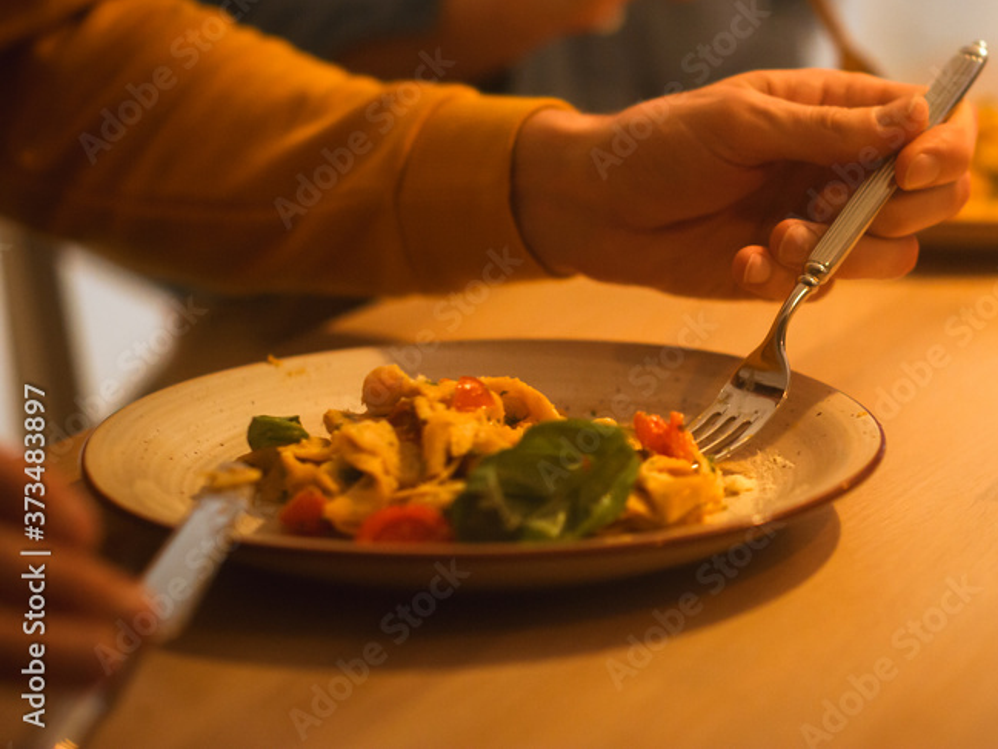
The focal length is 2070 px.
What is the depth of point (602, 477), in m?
0.62
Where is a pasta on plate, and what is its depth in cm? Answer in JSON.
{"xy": [477, 466], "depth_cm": 63.5}
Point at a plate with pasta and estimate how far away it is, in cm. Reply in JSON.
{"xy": [477, 463], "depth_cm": 65.1}
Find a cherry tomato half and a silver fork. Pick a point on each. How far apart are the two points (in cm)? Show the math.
Cherry tomato half: at (405, 525), depth ≈ 61.8 cm
Silver fork: at (818, 269), depth ≈ 74.2 cm
Gap across the image ≈ 14.9 cm
Depth gap = 74.2 - 61.8 = 12.4 cm
Straight-line distance = √(gap across the image² + depth gap²) = √(14.9² + 12.4²) = 19.4 cm
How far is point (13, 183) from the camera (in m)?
0.94
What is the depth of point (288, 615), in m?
0.63
